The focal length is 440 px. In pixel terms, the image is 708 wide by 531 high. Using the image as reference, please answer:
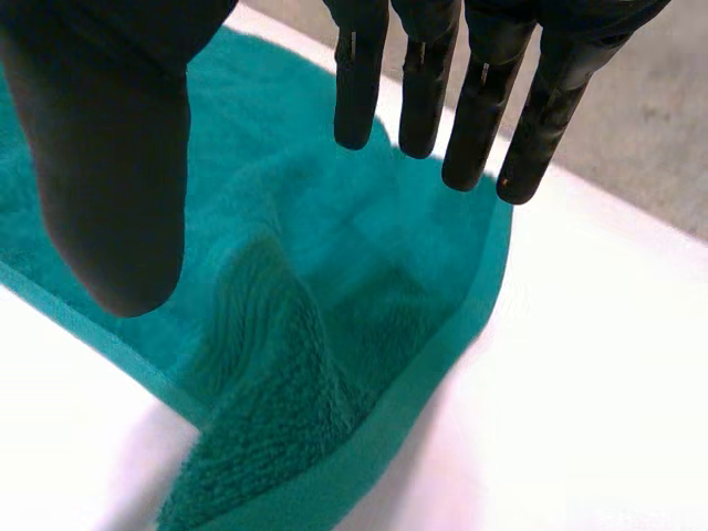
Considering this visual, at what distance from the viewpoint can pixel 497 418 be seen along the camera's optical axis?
29.4 centimetres

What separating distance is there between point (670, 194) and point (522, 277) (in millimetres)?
330

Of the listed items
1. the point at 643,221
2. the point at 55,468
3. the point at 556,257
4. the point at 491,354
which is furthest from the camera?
the point at 643,221

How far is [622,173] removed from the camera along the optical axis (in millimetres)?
585

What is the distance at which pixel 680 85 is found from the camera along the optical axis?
0.518 meters

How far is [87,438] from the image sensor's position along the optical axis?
0.243 m

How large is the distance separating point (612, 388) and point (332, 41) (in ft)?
2.016

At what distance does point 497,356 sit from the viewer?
0.330 metres

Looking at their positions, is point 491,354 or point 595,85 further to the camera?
point 595,85

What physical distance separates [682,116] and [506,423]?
48.0 centimetres

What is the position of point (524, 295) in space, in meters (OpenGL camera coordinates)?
(0.154, -0.030, -0.384)

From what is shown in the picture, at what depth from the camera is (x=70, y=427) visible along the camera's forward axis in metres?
0.244

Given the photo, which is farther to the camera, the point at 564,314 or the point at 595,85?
the point at 595,85

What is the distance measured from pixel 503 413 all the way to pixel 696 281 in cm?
32.4

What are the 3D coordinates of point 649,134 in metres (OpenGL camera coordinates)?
(0.384, 0.163, -0.553)

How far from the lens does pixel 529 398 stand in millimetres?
311

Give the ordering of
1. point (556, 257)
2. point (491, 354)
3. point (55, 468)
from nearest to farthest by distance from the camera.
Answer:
point (55, 468) < point (491, 354) < point (556, 257)

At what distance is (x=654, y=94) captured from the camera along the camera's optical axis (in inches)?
20.97

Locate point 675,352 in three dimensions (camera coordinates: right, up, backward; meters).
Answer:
(0.284, -0.079, -0.377)

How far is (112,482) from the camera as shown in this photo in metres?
0.233

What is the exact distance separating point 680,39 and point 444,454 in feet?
1.800

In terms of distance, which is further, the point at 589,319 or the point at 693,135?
the point at 693,135

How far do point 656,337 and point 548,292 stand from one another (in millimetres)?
102
